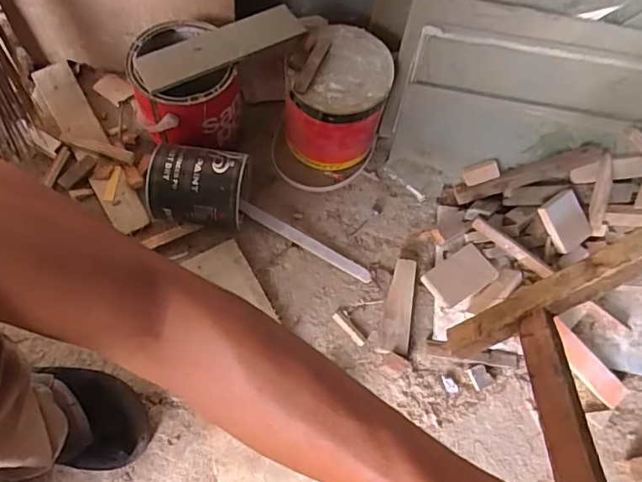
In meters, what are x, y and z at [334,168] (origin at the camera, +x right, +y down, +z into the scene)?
(0.021, -0.116, 0.786)

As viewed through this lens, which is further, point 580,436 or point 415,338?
point 415,338

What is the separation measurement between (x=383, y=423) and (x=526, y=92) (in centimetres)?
59.8

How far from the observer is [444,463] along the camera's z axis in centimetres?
29.7

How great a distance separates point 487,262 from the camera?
723mm

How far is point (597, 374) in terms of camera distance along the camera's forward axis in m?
0.685

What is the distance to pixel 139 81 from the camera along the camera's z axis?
635 mm

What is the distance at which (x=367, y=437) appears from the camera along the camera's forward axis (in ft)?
0.932

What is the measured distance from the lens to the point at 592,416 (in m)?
0.686

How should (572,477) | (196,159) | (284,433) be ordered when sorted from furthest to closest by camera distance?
(196,159) > (572,477) > (284,433)

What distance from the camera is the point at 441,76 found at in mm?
722

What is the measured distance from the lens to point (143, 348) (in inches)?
10.74

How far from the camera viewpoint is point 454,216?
2.551 feet

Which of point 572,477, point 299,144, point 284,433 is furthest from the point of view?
point 299,144

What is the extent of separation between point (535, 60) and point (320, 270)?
1.399 feet

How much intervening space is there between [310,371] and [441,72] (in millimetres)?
563

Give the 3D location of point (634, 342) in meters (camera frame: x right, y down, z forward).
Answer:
(0.446, 0.144, 0.725)

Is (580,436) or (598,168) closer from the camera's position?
(580,436)

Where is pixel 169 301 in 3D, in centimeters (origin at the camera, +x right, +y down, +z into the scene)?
(-8.2, 3.3, 26.1)

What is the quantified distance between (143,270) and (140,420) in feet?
1.345

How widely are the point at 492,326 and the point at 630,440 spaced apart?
37.2 cm

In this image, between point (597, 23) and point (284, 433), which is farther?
point (597, 23)

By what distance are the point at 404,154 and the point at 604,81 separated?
0.293 meters
